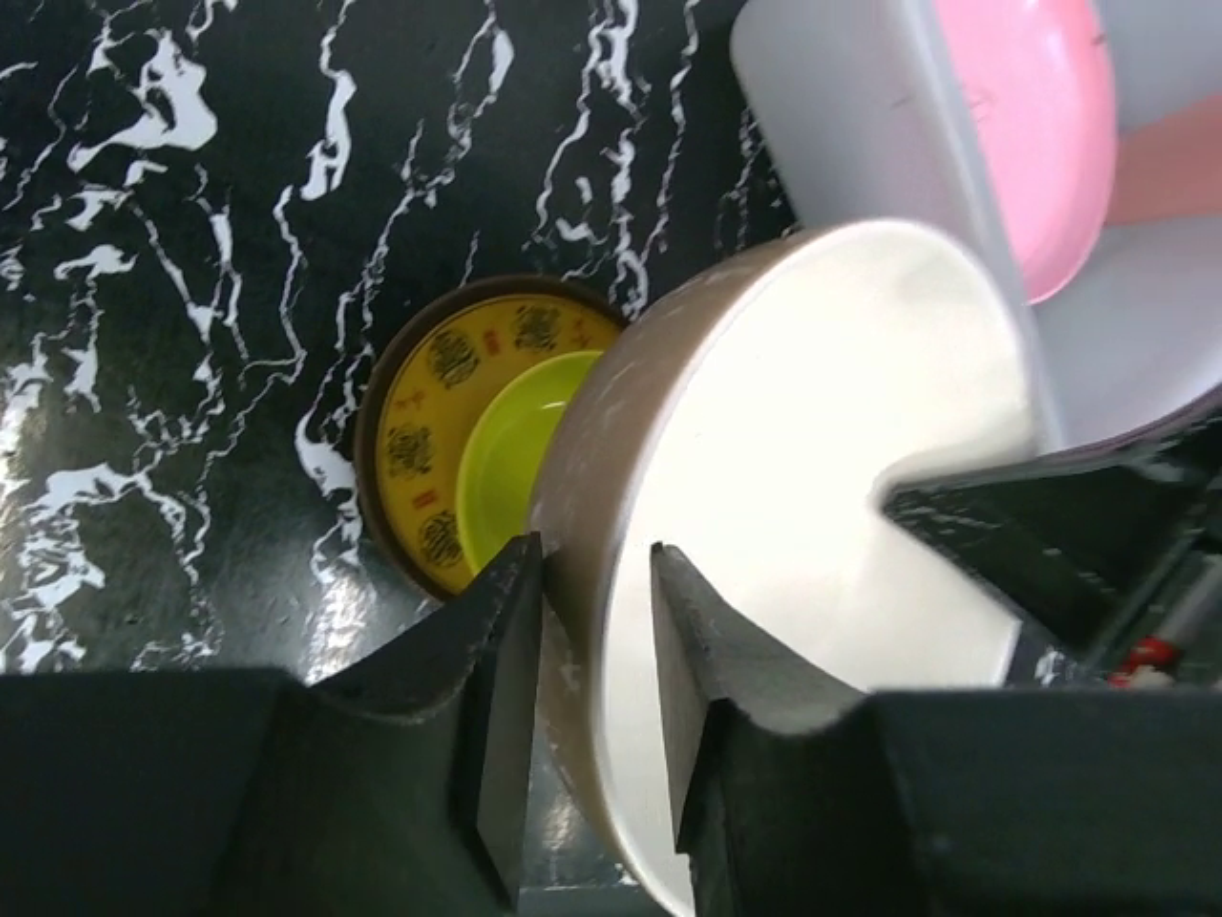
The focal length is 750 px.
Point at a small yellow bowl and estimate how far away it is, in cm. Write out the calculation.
Location: (503, 457)
Endpoints: (464, 555), (551, 359)
Span in pixels = √((551 − 464)² + (555 − 359)²) = 214 px
True span ≈ 8.3 cm
Depth = focal length × true span / span in pixels = 750 × 8.3 / 214 = 29.1 cm
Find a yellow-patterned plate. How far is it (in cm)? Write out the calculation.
Location: (499, 325)
Endpoints: (380, 543), (540, 278)
Span in pixels = √((540 − 380)² + (543 − 278)²) = 310 px
True span ≈ 12.9 cm
Depth = focal length × true span / span in pixels = 750 × 12.9 / 310 = 31.2 cm
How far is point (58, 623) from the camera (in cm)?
25.4
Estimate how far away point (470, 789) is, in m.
0.07
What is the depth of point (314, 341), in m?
0.29
